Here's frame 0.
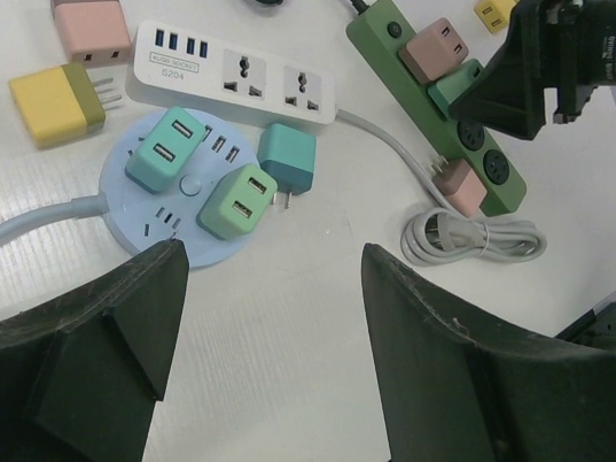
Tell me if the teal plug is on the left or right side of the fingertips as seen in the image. left
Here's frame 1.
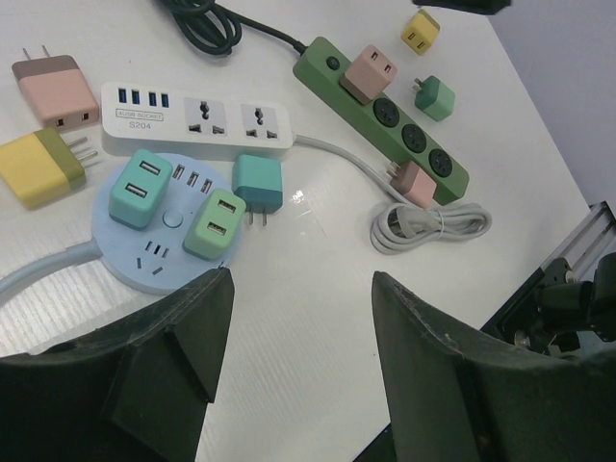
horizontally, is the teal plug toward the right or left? left
